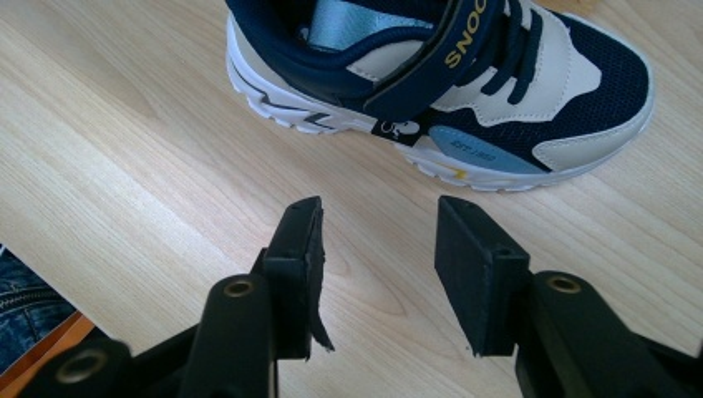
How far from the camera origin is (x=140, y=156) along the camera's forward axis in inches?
8.87

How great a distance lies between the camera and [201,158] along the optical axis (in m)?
0.223

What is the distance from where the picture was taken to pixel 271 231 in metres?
0.216

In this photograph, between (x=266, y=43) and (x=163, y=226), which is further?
(x=163, y=226)

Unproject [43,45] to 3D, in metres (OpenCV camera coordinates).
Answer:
(-0.202, -0.101, 0.236)

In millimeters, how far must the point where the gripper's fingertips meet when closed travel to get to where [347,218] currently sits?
103

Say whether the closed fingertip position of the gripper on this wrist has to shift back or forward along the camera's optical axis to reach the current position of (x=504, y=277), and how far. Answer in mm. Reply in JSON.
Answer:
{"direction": "back", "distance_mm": 41}

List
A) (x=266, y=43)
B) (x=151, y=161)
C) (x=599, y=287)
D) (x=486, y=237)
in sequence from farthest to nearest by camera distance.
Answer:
(x=151, y=161), (x=599, y=287), (x=266, y=43), (x=486, y=237)

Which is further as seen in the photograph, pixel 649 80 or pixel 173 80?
pixel 173 80

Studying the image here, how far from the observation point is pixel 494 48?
0.492 ft

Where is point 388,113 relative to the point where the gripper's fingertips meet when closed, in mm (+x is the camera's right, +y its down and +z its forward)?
(7, -42, 36)

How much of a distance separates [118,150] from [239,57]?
107 mm

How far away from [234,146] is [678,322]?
0.897ft

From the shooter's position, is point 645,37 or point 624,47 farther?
point 645,37

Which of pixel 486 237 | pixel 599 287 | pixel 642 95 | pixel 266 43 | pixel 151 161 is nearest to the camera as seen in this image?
pixel 486 237

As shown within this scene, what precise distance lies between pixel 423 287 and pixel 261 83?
0.144m

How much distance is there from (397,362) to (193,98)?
0.663 feet

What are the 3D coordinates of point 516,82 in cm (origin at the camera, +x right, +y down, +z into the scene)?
(7.2, -5.1, 15.7)

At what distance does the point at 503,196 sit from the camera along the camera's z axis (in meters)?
0.210

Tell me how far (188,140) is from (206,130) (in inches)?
0.51

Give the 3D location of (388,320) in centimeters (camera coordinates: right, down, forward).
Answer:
(2.2, 7.0, 20.7)

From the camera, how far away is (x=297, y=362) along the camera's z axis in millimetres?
208

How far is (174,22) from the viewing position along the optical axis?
0.763 feet

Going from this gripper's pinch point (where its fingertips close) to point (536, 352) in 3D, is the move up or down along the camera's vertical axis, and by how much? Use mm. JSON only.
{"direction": "down", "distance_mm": 22}

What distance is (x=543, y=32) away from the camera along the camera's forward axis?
0.161m

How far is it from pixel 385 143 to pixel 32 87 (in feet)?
0.764

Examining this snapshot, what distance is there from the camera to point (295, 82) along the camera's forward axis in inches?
6.06
